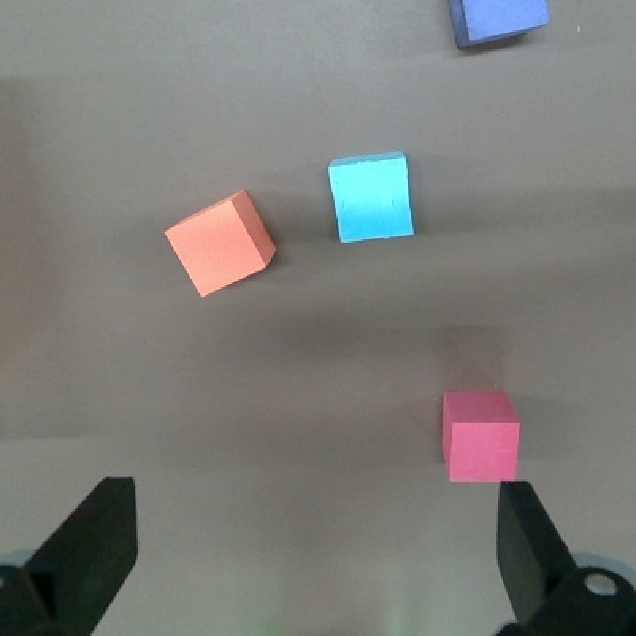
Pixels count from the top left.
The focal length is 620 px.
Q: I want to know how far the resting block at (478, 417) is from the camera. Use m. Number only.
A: 0.539
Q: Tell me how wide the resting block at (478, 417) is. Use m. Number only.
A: 0.066
